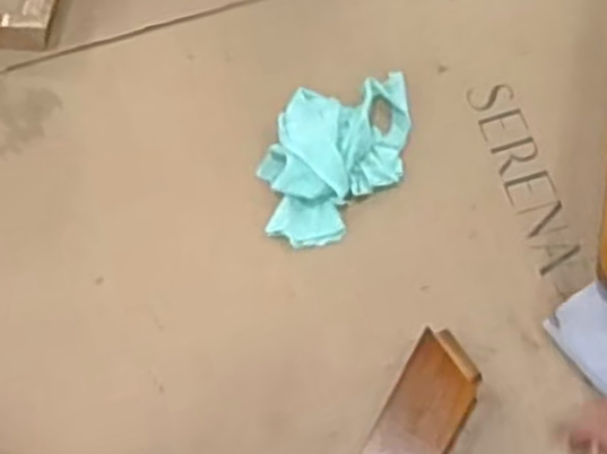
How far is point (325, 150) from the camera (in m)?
0.87
